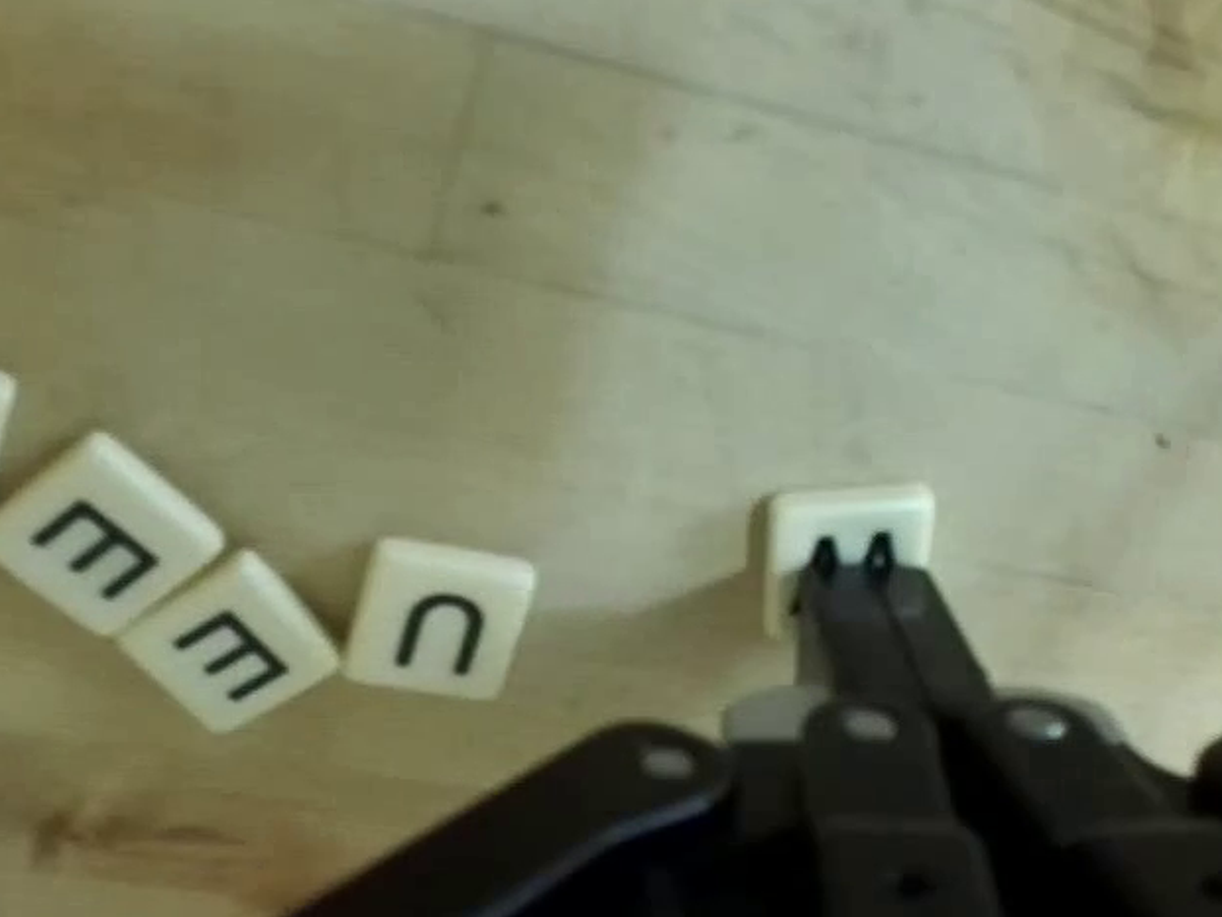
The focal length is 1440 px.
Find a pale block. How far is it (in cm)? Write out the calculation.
Location: (103, 538)
Edges: (33, 481), (166, 594)
Apparent span = √((166 − 33)² + (594 − 481)²) = 175 px
True span ≈ 1.8 cm
Distance = focal length × true span ÷ apparent span = 1440 × 1.8 ÷ 175 = 14.8 cm
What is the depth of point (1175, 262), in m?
0.156
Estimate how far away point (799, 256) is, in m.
0.150
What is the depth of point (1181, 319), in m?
0.160
